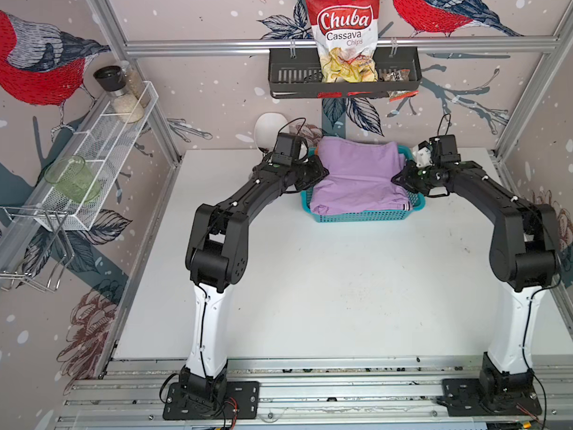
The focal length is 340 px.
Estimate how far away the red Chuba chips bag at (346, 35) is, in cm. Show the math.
Physical size ≈ 15.8 cm
Opposite edges: (314, 37), (378, 33)
Apparent size = √((378 − 314)² + (37 − 33)²) = 64 px
Depth = focal length × physical size / apparent size = 340 × 15.8 / 64 = 83.9 cm
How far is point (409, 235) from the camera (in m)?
1.03
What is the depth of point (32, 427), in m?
0.68
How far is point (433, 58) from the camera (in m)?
1.03
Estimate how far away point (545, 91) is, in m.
1.03
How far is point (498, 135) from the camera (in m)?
1.24
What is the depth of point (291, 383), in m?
0.78
